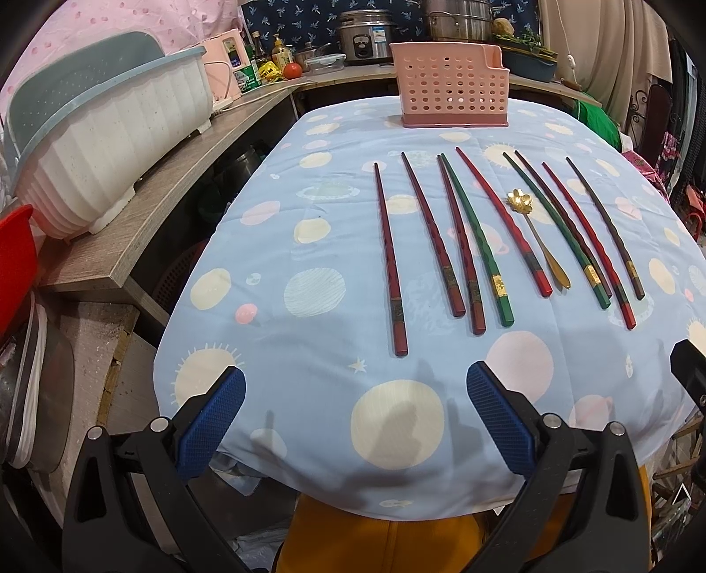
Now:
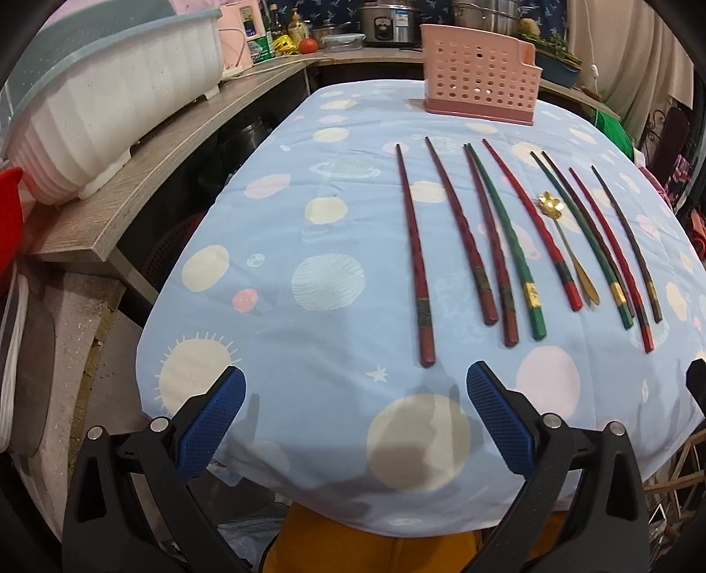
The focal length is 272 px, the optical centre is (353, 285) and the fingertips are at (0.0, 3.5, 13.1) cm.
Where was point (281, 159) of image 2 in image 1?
[272, 187]
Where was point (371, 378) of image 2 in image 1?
[352, 369]
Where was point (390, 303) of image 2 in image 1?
[368, 306]
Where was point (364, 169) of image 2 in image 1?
[345, 190]
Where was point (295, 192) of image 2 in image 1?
[285, 217]
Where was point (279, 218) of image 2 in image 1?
[272, 241]
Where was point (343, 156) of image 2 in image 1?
[326, 179]
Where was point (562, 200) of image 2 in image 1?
[533, 195]
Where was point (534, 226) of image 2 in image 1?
[503, 223]
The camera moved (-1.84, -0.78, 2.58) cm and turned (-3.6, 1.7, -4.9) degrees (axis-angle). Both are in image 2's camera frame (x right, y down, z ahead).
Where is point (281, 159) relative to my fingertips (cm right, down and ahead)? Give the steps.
Same point in image 1: (272, 187)
Lens distortion: significant, but it mostly cancels in the depth
Corrected for the turn = (272, 187) rotated by (3.6, -1.7, 4.9) degrees = (271, 159)
Parallax in x = 271 - 281 = -10 px
Pixels from centre = 271 - 353 = -82 px
Depth = (focal length * move right - pixels from centre * move ahead) / parallax = (272 * (-1.84) - (-82) * 2.58) / (-10) = (-500.48 - (-211.56)) / (-10) = -288.92 / (-10) = 28.9 cm
Right of the camera ~ -8.5 cm
Down from the camera ~ -15.0 cm
Offset = (right, down, depth) - fingertips = (-8.5, -15.0, 28.9) - (0.0, 3.5, 13.1) = (-8.5, -18.5, 15.8) cm
Between the fingers? no
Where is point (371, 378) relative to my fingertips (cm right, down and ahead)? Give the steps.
Same point in image 1: (352, 369)
Lens distortion: small
Corrected for the turn = (352, 369) rotated by (3.6, -1.7, 4.9) degrees = (338, 350)
Parallax in x = 338 - 371 = -33 px
Pixels from centre = 338 - 353 = -15 px
Depth = (focal length * move right - pixels from centre * move ahead) / parallax = (272 * (-1.84) - (-15) * 2.58) / (-33) = (-500.48 - (-38.7)) / (-33) = -461.78 / (-33) = 14.0 cm
Right of the camera ~ 0.9 cm
Down from the camera ~ 5.0 cm
Offset = (right, down, depth) - fingertips = (0.9, 5.0, 14.0) - (0.0, 3.5, 13.1) = (0.9, 1.5, 0.9) cm
Between the fingers? maybe
